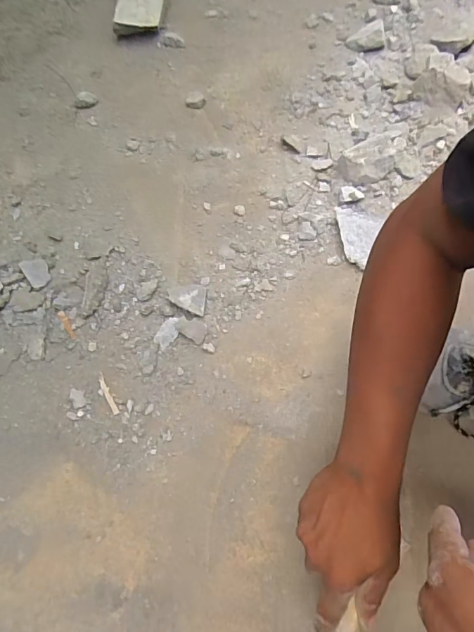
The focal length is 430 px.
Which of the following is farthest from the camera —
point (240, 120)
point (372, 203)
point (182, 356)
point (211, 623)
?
point (240, 120)

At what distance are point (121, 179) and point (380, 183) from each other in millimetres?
397

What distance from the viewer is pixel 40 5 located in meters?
0.838

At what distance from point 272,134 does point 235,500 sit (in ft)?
1.808

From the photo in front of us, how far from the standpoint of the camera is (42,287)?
22.30 inches

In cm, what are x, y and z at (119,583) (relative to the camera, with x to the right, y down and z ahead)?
(-12.2, 27.9, 44.6)

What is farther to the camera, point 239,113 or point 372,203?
point 239,113

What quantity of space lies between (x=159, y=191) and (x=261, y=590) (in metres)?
0.535

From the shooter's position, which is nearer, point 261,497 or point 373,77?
point 261,497

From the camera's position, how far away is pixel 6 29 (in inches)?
31.91

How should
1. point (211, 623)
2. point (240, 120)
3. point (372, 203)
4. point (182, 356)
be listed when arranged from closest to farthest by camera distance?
point (211, 623)
point (182, 356)
point (372, 203)
point (240, 120)

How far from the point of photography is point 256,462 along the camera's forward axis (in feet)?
1.626

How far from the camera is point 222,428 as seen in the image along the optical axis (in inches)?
20.00

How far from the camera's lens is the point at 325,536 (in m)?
0.340

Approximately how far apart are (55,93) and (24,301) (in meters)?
0.404

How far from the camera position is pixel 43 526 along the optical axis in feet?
1.519

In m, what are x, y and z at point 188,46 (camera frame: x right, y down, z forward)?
(-0.089, -0.497, 0.786)

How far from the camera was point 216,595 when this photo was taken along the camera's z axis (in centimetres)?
44.4

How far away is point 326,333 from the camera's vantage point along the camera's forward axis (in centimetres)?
55.9

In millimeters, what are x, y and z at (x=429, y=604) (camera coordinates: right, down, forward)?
(87, 130, 192)

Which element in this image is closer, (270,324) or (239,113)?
(270,324)

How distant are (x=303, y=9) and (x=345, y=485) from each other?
875mm

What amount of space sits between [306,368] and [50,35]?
2.532 ft
